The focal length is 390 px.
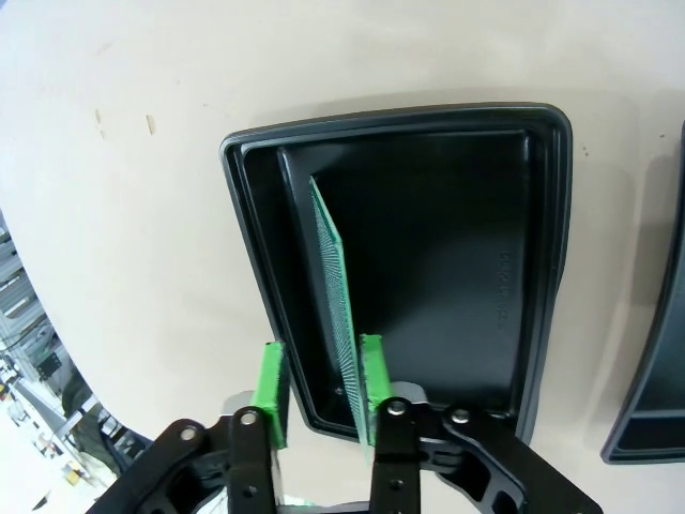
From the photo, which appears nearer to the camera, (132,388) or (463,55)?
(463,55)

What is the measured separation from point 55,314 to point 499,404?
0.520 meters

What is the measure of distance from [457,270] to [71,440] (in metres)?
2.634

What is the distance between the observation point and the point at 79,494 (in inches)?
62.72

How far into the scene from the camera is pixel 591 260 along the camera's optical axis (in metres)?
0.150

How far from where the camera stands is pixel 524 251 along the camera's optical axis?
0.158 meters

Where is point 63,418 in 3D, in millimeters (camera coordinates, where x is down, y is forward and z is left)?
(860, 1653, 1585)

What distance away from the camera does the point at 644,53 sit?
0.100 m

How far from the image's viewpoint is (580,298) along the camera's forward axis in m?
0.160

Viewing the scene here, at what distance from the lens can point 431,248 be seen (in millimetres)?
176

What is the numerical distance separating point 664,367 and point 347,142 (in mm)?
204

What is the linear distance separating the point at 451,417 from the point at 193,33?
20.5cm

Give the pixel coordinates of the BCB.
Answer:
(334, 278)

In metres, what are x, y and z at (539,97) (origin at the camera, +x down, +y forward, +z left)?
(-0.065, 0.128, -0.076)

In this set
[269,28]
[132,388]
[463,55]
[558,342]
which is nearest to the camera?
[463,55]

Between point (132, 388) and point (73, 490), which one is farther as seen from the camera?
point (73, 490)

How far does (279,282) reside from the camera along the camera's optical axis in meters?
0.189

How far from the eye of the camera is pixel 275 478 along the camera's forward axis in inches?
3.25
